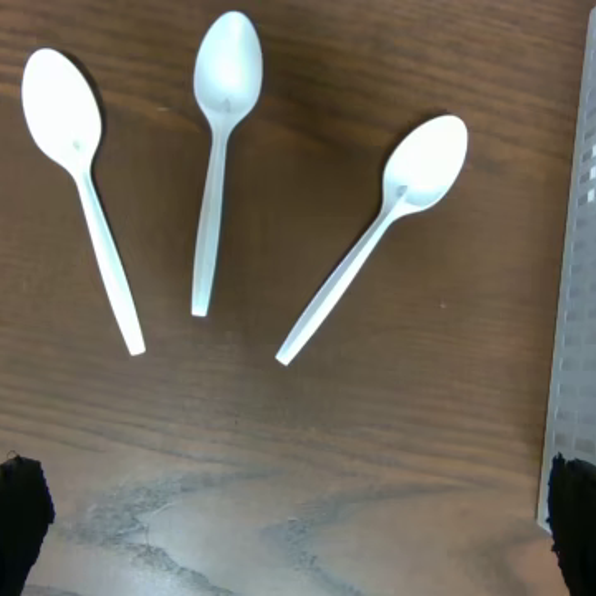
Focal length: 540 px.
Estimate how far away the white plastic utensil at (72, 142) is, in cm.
28.9
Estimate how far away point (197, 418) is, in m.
0.29
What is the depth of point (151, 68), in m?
0.30
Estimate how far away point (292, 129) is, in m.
0.31
